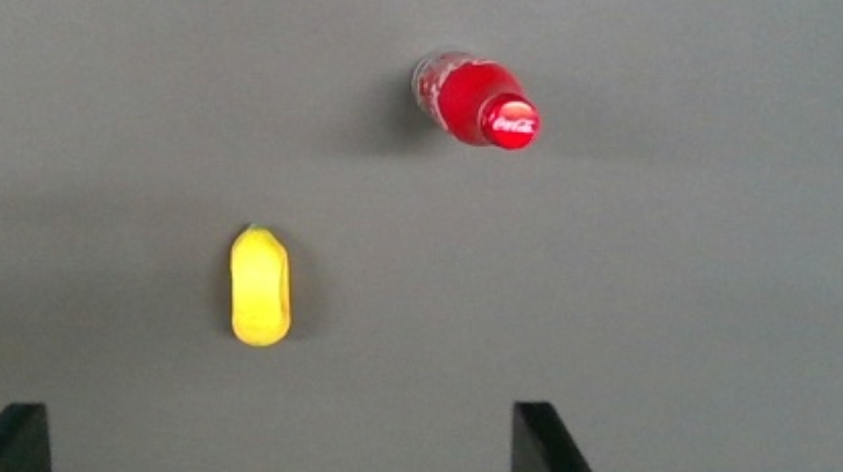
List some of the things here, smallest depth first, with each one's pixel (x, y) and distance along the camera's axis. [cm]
1. red coca-cola bottle: [479, 102], 46.8 cm
2. yellow plastic object: [259, 263], 58.0 cm

